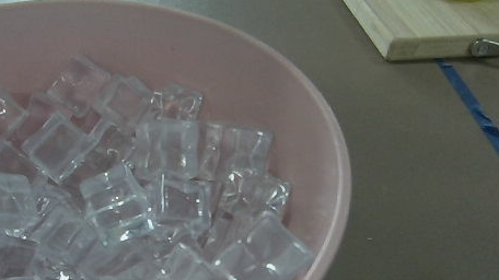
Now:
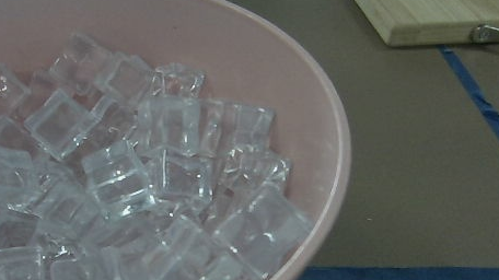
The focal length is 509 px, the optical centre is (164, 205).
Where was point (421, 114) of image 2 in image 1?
[421, 130]
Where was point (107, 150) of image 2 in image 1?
[106, 174]
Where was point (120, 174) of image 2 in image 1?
[119, 200]
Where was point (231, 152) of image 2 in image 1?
[230, 176]
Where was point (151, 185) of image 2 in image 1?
[150, 208]
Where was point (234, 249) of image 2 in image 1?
[234, 279]
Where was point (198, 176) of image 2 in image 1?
[197, 201]
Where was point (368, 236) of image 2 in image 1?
[368, 256]
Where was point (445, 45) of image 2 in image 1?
[444, 59]
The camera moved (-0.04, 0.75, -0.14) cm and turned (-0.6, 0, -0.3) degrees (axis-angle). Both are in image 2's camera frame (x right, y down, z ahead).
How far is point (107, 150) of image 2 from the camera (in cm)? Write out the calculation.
Same point in image 1: (106, 174)
Lens distortion: small
With the camera's turn undone = (106, 174) rotated by (0.6, 0, 0.3) degrees = (106, 168)
Parallax in y = 168 − 150 = 18 px
Pixels from centre = 168 − 205 = -37 px
Depth = (focal length × move down − pixels from centre × move ahead) / parallax = (509 × 0.75 − (-37) × (-0.14)) / 18 = (381.75 − 5.18) / 18 = 376.57 / 18 = 20.9 cm
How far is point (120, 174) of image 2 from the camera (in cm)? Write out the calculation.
Same point in image 1: (119, 200)
Lens distortion: small
With the camera's turn undone = (119, 200) rotated by (0.6, 0, 0.3) degrees = (119, 194)
Parallax in y = 194 − 174 = 20 px
Pixels from centre = 194 − 205 = -11 px
Depth = (focal length × move down − pixels from centre × move ahead) / parallax = (509 × 0.75 − (-11) × (-0.14)) / 20 = (381.75 − 1.54) / 20 = 380.21 / 20 = 19.0 cm
